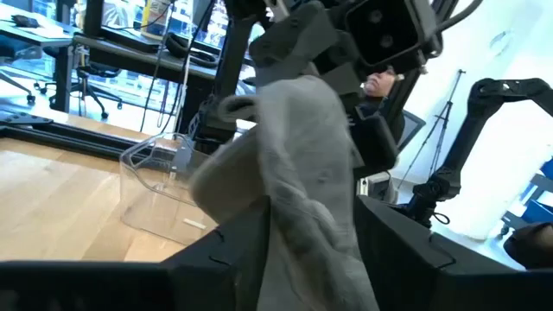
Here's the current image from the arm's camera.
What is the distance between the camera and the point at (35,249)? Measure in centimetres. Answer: The depth is 34.7cm.
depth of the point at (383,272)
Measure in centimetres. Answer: I'd say 7.0cm.
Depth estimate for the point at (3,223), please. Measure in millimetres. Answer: Roughly 362mm.
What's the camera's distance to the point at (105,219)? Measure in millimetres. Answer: 429mm.
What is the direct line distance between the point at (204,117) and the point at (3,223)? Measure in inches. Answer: Close to 13.1in.
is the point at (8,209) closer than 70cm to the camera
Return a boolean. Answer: True
